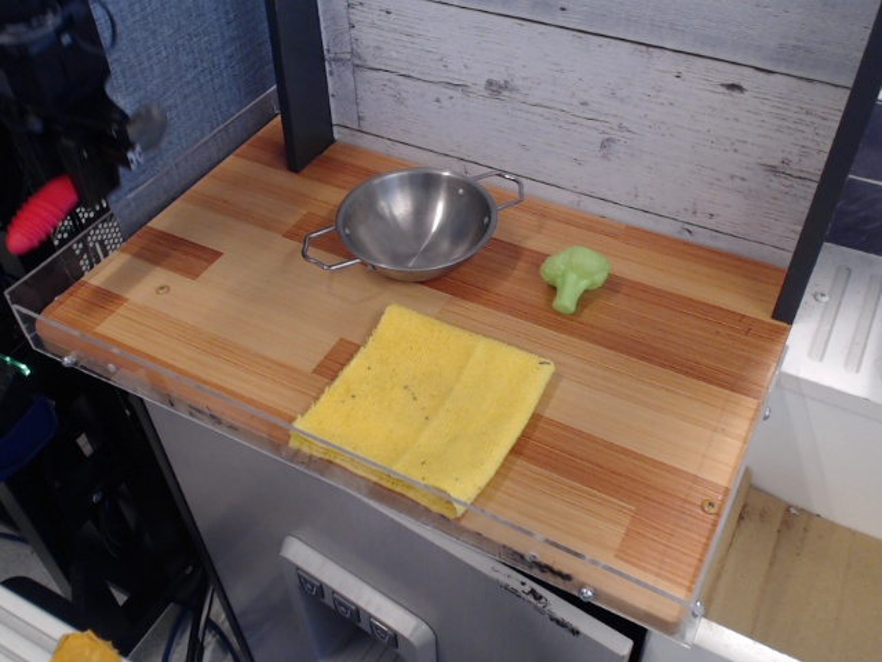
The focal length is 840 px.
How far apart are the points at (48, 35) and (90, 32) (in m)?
0.034
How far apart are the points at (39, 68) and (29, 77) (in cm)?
1.0
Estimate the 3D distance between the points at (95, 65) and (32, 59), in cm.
4.2
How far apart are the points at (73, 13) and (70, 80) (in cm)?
3.4
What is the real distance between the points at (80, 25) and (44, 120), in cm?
5.9
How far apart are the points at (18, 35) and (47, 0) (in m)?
0.031
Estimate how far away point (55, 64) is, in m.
0.424
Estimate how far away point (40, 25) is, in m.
0.404
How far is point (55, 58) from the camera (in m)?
0.423
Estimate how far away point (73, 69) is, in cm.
43.7
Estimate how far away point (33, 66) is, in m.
0.414
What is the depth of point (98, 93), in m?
0.446
